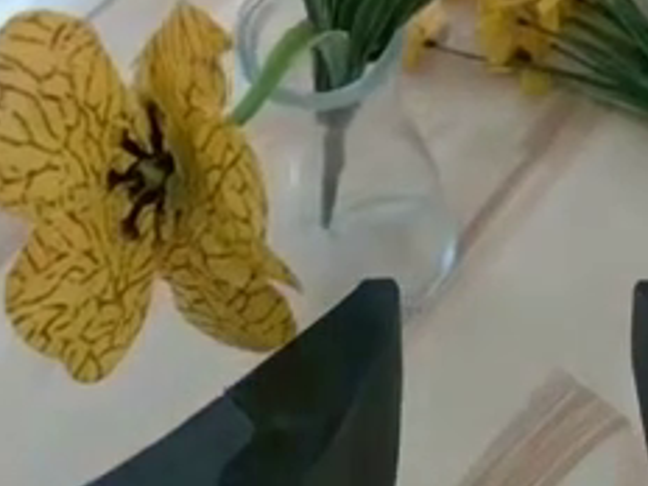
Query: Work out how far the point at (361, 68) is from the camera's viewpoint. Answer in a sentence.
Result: The distance between the lens and the point at (361, 68) is 8.9 in.
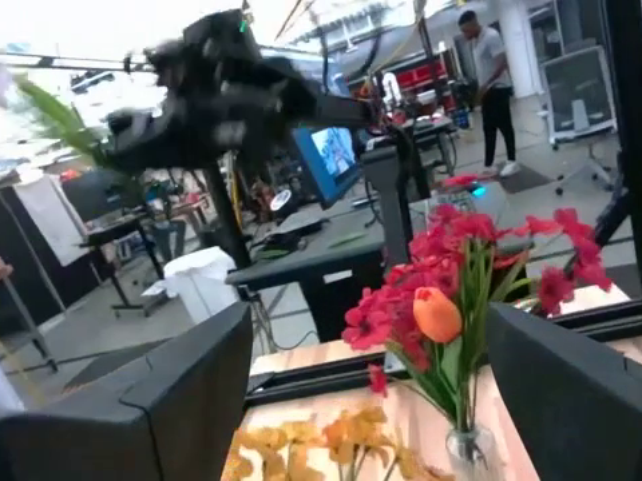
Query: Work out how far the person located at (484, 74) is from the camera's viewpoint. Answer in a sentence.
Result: The distance between the lens and the person located at (484, 74) is 160.8 in.
